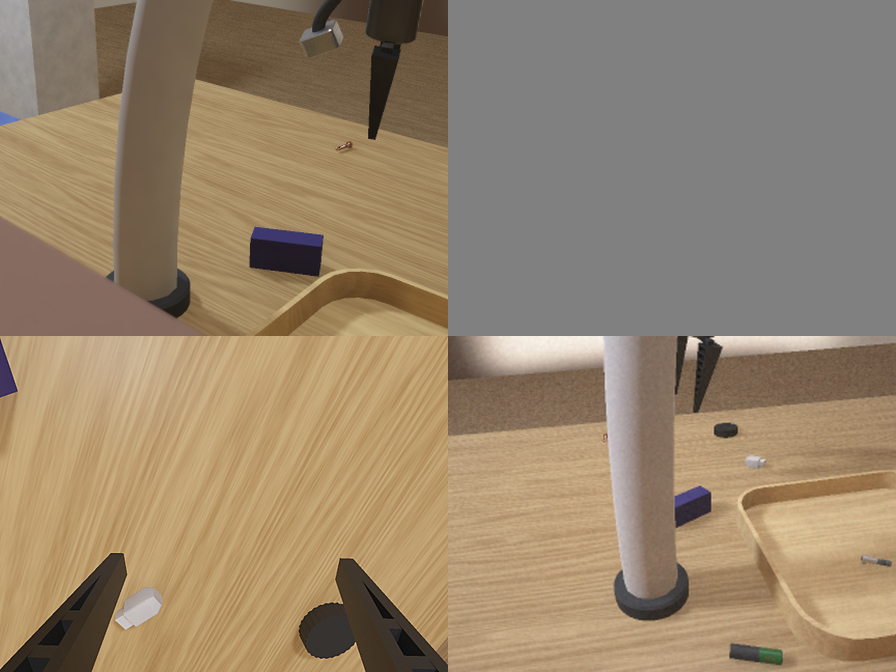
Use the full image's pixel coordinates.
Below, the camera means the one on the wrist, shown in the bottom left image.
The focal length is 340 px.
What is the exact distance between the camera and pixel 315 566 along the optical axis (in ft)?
0.954

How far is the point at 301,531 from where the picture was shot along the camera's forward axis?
27.3cm

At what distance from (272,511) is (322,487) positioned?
42 mm

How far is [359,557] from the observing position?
0.295m

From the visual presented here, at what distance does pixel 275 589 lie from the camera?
0.294 meters

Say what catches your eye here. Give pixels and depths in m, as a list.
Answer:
- cap (326, 630): 0.304 m
- plug (139, 607): 0.252 m

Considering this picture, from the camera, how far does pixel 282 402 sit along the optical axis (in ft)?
0.741

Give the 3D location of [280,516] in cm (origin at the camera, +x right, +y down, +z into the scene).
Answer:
(4.4, 1.0, 26.3)

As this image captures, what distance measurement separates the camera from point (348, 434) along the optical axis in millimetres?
244

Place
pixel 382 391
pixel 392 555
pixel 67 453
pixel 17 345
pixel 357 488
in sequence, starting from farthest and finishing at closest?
pixel 392 555
pixel 357 488
pixel 382 391
pixel 67 453
pixel 17 345

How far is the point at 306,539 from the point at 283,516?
3.2 cm

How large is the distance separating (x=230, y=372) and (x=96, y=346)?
0.260 ft

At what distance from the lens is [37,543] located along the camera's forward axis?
0.235 metres

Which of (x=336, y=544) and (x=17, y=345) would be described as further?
(x=336, y=544)

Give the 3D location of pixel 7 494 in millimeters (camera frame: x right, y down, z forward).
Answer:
(-139, -6, 218)

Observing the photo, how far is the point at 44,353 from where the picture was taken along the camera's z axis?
0.620 feet

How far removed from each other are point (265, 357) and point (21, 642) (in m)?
0.280

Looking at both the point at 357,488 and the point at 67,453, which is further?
the point at 357,488
